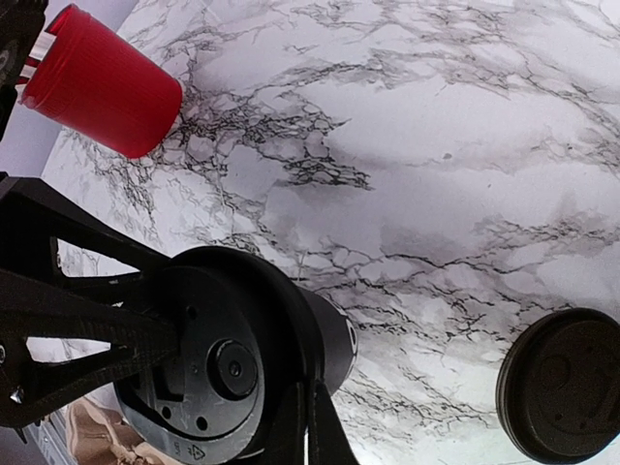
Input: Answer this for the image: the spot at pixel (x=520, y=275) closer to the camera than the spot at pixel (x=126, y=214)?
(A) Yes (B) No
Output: A
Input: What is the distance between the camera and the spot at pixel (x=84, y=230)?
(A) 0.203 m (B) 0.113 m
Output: B
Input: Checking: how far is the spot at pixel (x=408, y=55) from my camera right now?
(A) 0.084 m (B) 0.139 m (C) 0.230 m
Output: C
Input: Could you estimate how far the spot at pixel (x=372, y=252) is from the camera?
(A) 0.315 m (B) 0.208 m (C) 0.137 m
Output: B
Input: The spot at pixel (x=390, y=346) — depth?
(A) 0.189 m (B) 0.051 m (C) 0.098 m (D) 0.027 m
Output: A
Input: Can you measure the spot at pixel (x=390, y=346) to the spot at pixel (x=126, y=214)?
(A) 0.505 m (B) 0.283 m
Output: B
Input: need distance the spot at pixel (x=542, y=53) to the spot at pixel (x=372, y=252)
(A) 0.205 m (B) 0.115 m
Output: A
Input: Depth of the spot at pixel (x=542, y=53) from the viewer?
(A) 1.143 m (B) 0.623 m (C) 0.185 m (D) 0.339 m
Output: C
